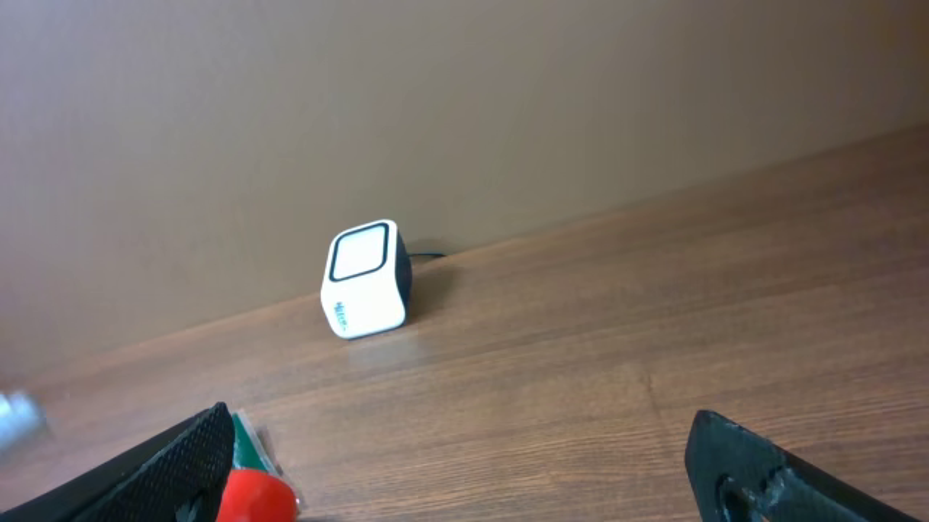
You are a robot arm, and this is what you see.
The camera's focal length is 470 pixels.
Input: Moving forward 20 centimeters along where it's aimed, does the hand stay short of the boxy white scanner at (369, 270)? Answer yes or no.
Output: yes
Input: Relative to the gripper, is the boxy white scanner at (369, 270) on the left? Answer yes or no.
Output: yes
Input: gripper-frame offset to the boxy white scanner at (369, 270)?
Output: left by 10.2 centimeters; down by 15.4 centimeters; forward by 39.1 centimeters
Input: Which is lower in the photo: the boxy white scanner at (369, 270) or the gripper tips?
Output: the gripper tips
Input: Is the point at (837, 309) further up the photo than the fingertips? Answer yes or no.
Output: yes
